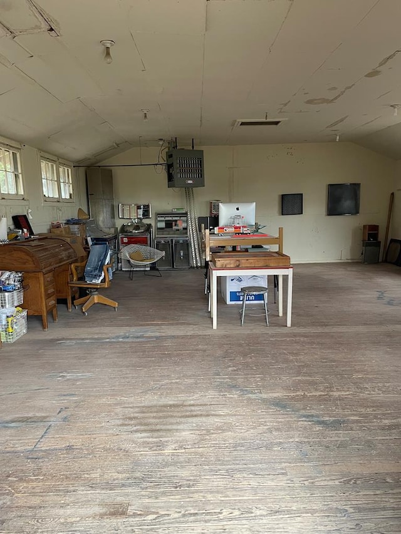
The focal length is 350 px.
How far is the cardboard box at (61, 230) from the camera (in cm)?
589.8
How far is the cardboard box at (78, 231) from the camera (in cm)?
649.8
